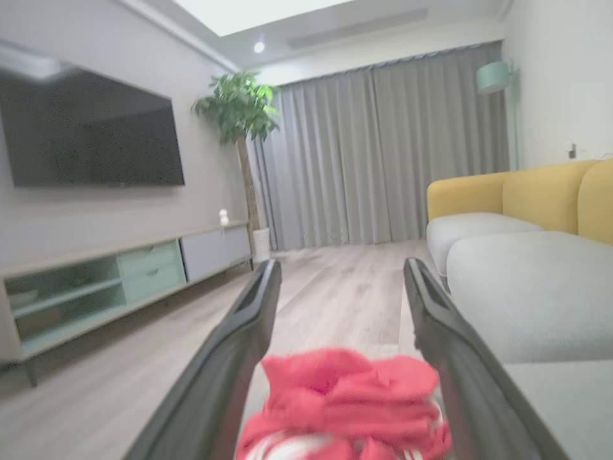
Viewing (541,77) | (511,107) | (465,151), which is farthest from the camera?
(465,151)

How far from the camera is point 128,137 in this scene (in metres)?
2.26

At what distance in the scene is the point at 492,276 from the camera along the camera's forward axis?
0.88m

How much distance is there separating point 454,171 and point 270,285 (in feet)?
12.39

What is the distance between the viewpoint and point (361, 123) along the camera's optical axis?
366.9 centimetres

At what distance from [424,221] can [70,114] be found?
3.24 meters

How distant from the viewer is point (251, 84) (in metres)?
3.21

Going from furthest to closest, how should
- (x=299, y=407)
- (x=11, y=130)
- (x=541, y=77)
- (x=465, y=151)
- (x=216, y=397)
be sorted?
(x=465, y=151), (x=541, y=77), (x=11, y=130), (x=299, y=407), (x=216, y=397)

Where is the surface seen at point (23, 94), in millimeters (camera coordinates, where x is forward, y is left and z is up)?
(1684, 1427, 684)

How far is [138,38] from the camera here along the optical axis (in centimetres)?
255.3

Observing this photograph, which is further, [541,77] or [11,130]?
[541,77]

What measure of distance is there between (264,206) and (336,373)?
391.4 cm

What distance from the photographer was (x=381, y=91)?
3.56 m

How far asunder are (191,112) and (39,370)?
2.34 metres

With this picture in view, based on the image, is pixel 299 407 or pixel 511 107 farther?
pixel 511 107

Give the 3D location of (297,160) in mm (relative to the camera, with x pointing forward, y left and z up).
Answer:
(3969, 107, 869)

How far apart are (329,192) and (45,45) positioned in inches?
107.80

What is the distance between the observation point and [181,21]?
2910 millimetres

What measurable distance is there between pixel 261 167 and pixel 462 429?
4.19 metres

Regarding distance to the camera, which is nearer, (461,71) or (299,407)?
(299,407)

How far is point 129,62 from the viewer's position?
2444 millimetres

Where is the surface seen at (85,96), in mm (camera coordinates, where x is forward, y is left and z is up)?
(2003, 1321, 804)

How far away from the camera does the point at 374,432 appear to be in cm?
25.8
